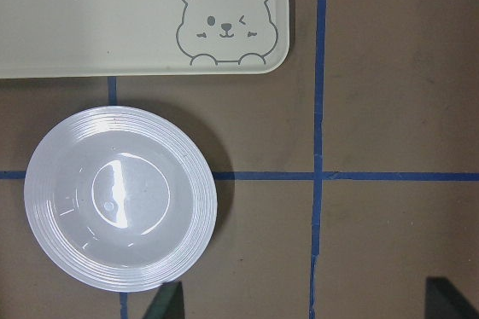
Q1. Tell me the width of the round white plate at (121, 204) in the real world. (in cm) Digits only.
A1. 22.2

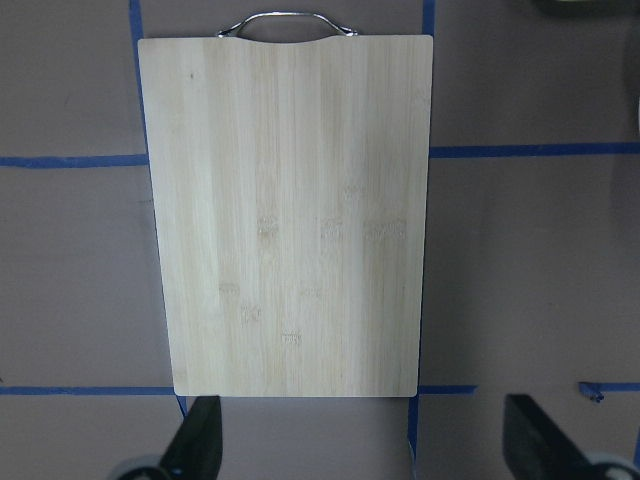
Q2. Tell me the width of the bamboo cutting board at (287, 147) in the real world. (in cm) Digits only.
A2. 23.8

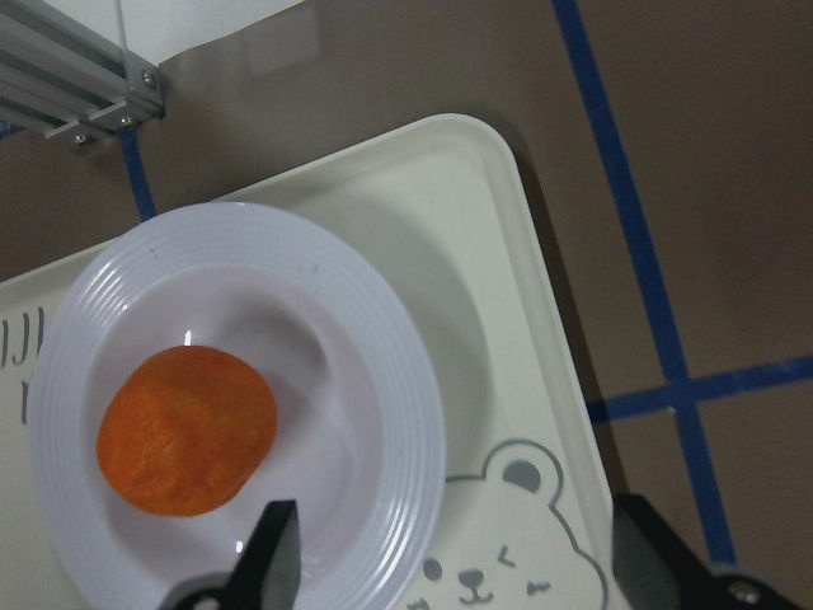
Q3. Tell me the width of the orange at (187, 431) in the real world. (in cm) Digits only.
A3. 6.5

